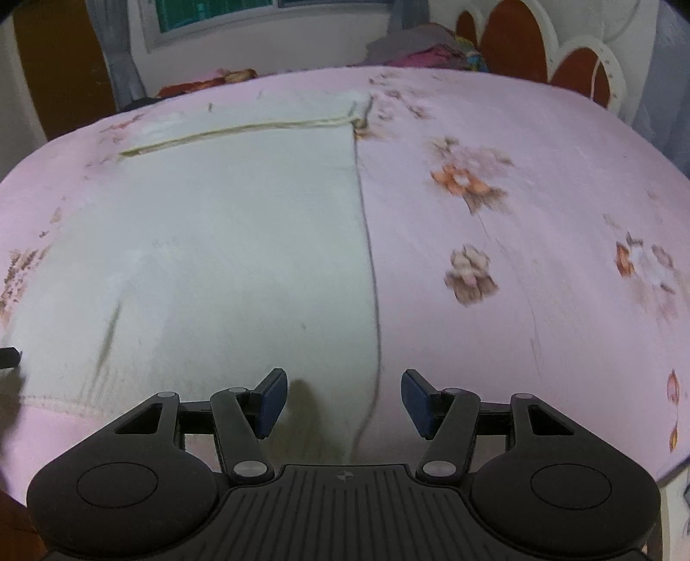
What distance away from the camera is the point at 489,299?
0.21 meters

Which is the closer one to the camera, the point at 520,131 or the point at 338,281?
the point at 338,281

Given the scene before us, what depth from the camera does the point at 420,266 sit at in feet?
0.77

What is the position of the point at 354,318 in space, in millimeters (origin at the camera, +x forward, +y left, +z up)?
(208, -7, -13)

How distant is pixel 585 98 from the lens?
592 mm

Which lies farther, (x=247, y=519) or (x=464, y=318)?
(x=464, y=318)

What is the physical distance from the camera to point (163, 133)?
446mm

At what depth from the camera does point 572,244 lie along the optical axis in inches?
9.68

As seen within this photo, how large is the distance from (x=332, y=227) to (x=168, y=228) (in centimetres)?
16.0

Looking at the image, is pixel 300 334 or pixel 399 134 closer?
pixel 300 334

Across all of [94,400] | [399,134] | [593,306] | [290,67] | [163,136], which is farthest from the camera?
[290,67]

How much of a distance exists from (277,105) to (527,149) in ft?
1.30

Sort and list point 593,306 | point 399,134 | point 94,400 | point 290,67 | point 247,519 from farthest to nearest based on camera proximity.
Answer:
point 290,67
point 399,134
point 593,306
point 94,400
point 247,519

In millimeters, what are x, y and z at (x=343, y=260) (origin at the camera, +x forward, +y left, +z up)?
(239, 0, 29)

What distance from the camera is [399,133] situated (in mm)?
380

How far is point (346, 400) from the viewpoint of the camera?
0.17 m

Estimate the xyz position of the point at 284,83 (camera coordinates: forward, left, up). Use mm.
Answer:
(564, 126, 459)

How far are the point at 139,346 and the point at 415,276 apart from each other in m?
0.20

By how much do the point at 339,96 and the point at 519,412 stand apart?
0.56 metres

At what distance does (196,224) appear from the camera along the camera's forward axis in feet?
0.90

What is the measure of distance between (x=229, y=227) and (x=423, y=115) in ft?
1.16

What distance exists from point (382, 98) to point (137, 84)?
6.615 ft

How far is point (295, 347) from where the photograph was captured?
195mm
